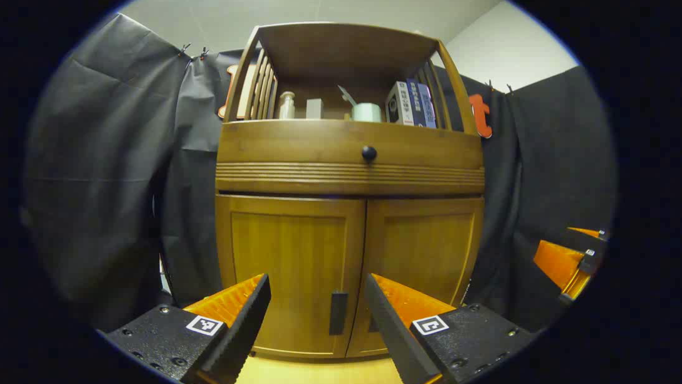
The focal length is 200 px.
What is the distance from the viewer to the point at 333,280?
32.1 centimetres

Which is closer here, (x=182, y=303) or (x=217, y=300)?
(x=217, y=300)

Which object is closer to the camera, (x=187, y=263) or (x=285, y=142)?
(x=285, y=142)

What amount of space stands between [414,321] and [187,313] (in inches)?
4.32

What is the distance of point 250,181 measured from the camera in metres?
0.30

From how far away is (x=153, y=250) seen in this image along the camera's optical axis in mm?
445

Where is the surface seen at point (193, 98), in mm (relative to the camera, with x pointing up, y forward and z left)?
(442, 581, 603)

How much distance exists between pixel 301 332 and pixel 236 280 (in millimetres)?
191

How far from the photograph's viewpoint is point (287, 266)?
31.1cm

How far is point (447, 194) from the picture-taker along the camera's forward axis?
13.11 inches

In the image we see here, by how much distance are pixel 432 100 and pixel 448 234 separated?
0.47m

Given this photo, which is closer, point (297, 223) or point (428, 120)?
point (297, 223)

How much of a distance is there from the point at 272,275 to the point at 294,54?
2.363ft

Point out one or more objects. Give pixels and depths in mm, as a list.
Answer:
- dark vertical handle (338, 312): 317 mm
- wooden shoe cabinet (350, 164): 313 mm

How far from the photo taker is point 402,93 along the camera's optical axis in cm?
54.6

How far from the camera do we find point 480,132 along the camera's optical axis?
798 mm

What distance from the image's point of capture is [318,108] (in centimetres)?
58.9

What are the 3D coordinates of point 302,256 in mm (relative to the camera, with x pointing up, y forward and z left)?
(-123, 313, 62)
